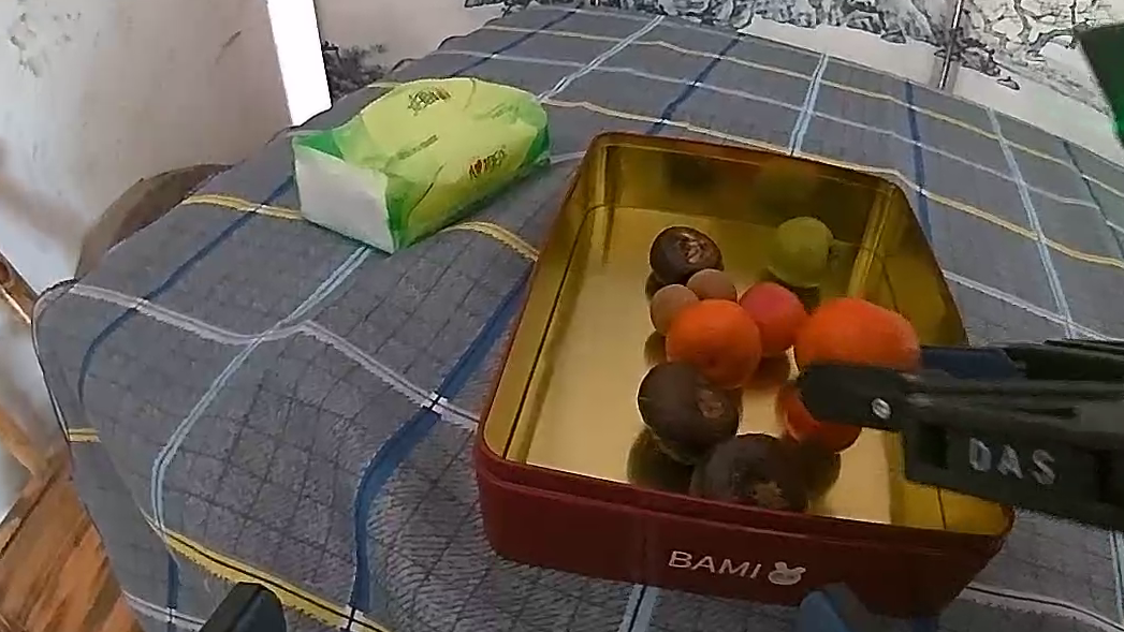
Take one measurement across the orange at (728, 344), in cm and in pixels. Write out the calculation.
Actual span ≈ 3.9 cm
Edges: (675, 316), (759, 360)
Span in pixels = √((759 - 675)² + (360 - 316)²) = 95 px
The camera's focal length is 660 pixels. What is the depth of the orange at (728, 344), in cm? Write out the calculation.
Distance = focal length × actual span / span in pixels = 660 × 3.9 / 95 = 27.1 cm
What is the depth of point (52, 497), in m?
0.615
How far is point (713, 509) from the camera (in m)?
0.177
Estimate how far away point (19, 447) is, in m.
0.588
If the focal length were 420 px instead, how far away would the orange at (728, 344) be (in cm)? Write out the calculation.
Distance = focal length × actual span / span in pixels = 420 × 3.9 / 95 = 17.2 cm
